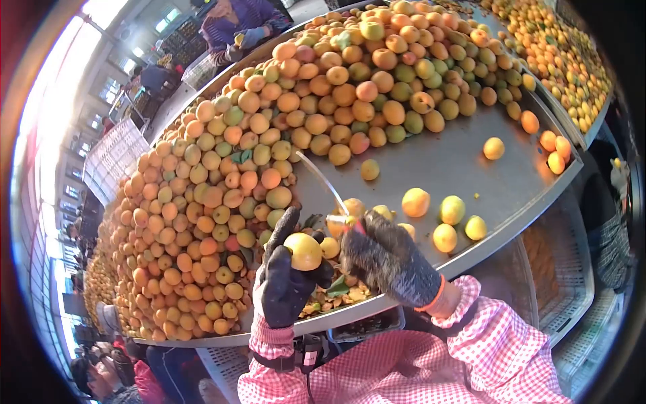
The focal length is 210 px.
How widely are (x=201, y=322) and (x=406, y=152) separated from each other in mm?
639

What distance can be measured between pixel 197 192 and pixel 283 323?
1.225 feet

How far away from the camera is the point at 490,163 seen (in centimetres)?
33.9

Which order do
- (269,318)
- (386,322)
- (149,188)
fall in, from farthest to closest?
(386,322)
(149,188)
(269,318)

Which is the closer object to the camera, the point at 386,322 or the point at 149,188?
the point at 149,188

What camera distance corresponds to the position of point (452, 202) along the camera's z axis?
31.1 centimetres

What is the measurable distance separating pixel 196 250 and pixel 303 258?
34.7cm

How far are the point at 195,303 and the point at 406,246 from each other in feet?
1.71

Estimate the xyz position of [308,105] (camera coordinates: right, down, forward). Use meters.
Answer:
(-0.047, -0.239, 0.437)

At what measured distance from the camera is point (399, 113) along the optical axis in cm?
37.0

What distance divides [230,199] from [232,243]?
104 millimetres

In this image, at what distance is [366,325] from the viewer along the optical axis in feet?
1.99

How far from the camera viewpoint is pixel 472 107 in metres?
0.34

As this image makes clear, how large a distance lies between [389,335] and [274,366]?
269 mm

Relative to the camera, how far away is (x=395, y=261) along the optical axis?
170 millimetres

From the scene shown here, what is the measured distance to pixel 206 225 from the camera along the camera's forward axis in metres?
0.42

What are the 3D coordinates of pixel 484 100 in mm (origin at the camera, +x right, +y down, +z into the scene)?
(380, -264, 344)

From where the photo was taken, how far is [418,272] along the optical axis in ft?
0.56

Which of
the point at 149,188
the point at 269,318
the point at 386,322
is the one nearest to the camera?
the point at 269,318

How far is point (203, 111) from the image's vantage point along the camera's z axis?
1.208 ft

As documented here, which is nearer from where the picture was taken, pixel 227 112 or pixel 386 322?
pixel 227 112

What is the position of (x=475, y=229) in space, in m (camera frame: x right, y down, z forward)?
(0.254, 0.036, 0.292)
